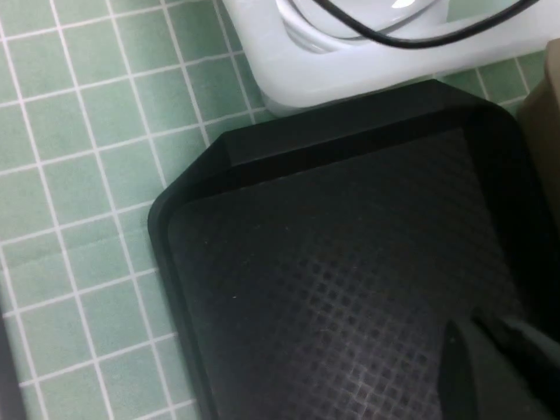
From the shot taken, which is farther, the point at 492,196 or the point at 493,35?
the point at 492,196

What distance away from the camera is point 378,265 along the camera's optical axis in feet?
1.34

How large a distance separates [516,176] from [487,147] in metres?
0.03

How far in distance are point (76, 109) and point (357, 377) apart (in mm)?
287

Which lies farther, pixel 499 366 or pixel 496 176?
pixel 496 176

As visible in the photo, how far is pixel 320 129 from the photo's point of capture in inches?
15.32

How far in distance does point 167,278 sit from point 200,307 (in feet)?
0.10

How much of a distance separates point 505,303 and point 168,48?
33.2 cm

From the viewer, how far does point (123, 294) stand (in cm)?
37.9

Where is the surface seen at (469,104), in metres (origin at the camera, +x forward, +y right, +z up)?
(0.419, 0.150, 0.083)

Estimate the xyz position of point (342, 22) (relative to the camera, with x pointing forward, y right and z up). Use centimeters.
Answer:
(32.7, 3.8, 11.5)

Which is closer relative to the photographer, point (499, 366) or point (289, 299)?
point (499, 366)

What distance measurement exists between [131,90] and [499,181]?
0.30 m

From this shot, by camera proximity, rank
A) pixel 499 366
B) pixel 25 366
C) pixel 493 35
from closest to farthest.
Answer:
pixel 499 366, pixel 493 35, pixel 25 366

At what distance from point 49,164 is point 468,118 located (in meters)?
0.32

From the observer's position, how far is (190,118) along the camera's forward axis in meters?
0.41

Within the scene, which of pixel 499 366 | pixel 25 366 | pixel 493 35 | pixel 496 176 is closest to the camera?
pixel 499 366

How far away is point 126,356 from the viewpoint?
1.222 feet

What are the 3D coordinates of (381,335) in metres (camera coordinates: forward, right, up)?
(0.400, 0.077, -0.096)

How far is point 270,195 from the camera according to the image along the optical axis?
0.40 m

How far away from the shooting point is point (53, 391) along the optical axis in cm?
36.2

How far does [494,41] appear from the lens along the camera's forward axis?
0.984 feet

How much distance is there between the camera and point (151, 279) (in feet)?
1.26
